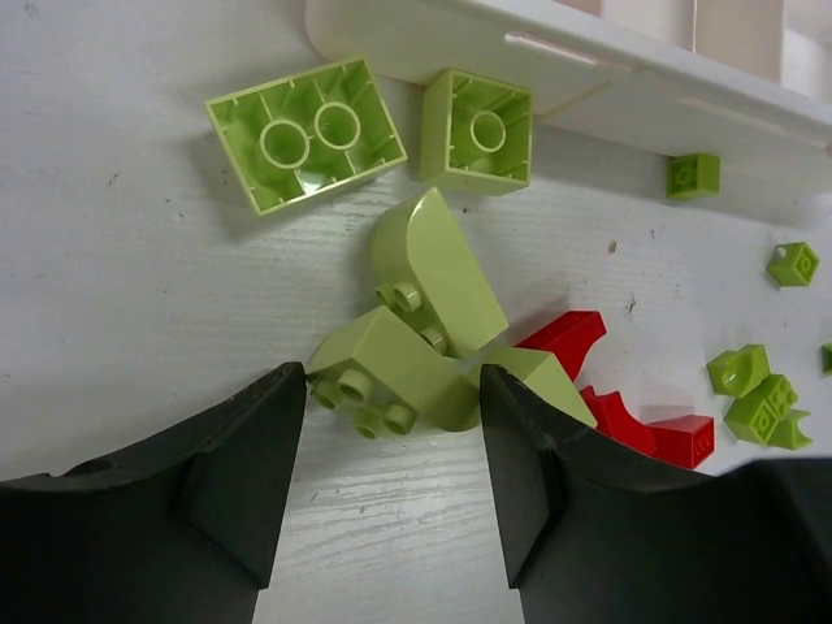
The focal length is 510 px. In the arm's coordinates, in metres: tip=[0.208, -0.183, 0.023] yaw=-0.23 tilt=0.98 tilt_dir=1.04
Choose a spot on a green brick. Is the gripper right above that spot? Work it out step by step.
Green brick: pixel (692, 174)
Where the gripper would land: (399, 374)
Offset right in the picture ≈ 0.137 m
Offset up in the picture ≈ 0.078 m
Picture right, in the arm's axes = (cos(yaw), sin(yaw)) = (cos(-0.23), sin(-0.23)) = (0.974, -0.228)
Picture up, in the arm's axes = (-sin(yaw), cos(yaw)) = (0.228, 0.974)
Move = offset right × picture right + offset up × picture up = 0.137 × (0.974, -0.228) + 0.078 × (0.228, 0.974) = (0.151, 0.045) m
Target = tip + move = (0.208, -0.183) + (0.151, 0.045) = (0.359, -0.138) m
Distance to move = √(0.151² + 0.045²) = 0.158 m
Lined up (within 0.02 m)? 0.158 ≥ 0.02, so no
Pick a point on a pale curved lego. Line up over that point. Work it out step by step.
Pale curved lego: pixel (434, 285)
Where the gripper would land: (399, 374)
Offset right in the picture ≈ 0.006 m
Offset up in the picture ≈ 0.025 m
Picture right, in the arm's axes = (cos(yaw), sin(yaw)) = (cos(-0.23), sin(-0.23)) = (0.974, -0.228)
Picture up, in the arm's axes = (-sin(yaw), cos(yaw)) = (0.228, 0.974)
Move = offset right × picture right + offset up × picture up = 0.006 × (0.974, -0.228) + 0.025 × (0.228, 0.974) = (0.012, 0.023) m
Target = tip + move = (0.208, -0.183) + (0.012, 0.023) = (0.220, -0.160) m
Distance to move = √(0.012² + 0.023²) = 0.026 m
Lined up before the move (within 0.02 m)? 0.026 ≥ 0.02, so no
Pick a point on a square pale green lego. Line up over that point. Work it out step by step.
Square pale green lego: pixel (310, 135)
Where the gripper would land: (399, 374)
Offset right in the picture ≈ -0.027 m
Offset up in the picture ≈ 0.067 m
Picture right, in the arm's axes = (cos(yaw), sin(yaw)) = (cos(-0.23), sin(-0.23)) = (0.974, -0.228)
Picture up, in the arm's axes = (-sin(yaw), cos(yaw)) = (0.228, 0.974)
Move = offset right × picture right + offset up × picture up = -0.027 × (0.974, -0.228) + 0.067 × (0.228, 0.974) = (-0.011, 0.071) m
Target = tip + move = (0.208, -0.183) + (-0.011, 0.071) = (0.197, -0.112) m
Distance to move = √((-0.011)² + 0.071²) = 0.072 m
Lined up before the move (within 0.02 m)? 0.072 ≥ 0.02, so no
